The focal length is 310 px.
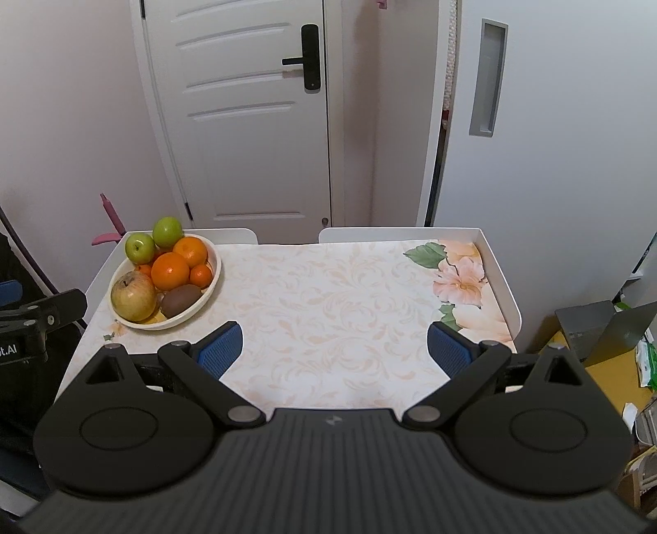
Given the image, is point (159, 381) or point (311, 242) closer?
point (159, 381)

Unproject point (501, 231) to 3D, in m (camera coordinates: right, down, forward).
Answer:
(0.354, -0.050, 0.571)

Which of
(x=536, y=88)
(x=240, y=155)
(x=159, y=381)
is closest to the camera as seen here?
(x=159, y=381)

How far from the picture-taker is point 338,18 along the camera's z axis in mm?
890

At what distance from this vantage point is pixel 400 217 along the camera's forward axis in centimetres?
74.2

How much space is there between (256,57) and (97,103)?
2.118 ft

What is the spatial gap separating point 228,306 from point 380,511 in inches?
16.37

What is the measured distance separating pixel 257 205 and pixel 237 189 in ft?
0.436

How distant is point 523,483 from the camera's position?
1.27 inches

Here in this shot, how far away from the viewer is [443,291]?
1.404 feet

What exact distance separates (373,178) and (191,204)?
934 millimetres

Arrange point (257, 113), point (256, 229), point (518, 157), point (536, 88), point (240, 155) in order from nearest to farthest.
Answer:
point (536, 88) → point (518, 157) → point (257, 113) → point (240, 155) → point (256, 229)

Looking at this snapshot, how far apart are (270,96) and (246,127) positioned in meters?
0.175

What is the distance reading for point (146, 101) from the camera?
1.071 m

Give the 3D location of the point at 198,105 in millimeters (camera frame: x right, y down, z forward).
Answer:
(-576, -648, 1125)

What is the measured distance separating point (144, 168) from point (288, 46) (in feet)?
2.661

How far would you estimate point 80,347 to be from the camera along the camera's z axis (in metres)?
0.335

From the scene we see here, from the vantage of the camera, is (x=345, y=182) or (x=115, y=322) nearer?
(x=115, y=322)

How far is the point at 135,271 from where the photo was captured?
0.374 metres

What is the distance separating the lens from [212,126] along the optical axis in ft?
3.923

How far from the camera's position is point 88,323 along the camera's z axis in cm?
37.0

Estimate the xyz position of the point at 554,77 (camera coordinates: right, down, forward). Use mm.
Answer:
(371, -297, 344)

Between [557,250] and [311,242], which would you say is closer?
[557,250]
